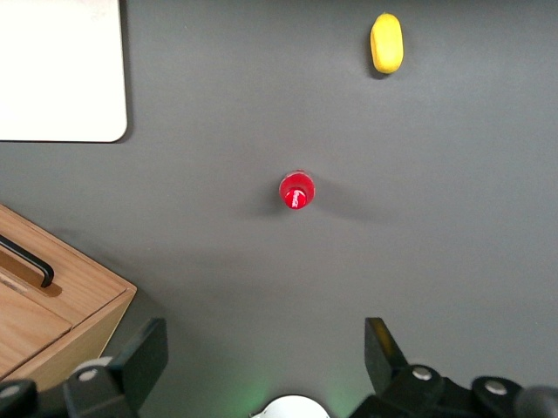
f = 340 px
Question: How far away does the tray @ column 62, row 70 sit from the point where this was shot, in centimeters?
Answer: 57.8 cm.

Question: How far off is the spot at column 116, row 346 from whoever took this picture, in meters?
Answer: 0.671 m.

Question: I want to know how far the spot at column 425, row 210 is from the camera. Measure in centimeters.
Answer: 59.3 cm.

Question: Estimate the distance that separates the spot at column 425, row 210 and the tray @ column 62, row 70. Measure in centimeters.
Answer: 68.2 cm.

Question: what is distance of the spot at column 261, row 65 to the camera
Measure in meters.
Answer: 0.563 m.

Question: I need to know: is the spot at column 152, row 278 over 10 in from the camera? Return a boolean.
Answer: True

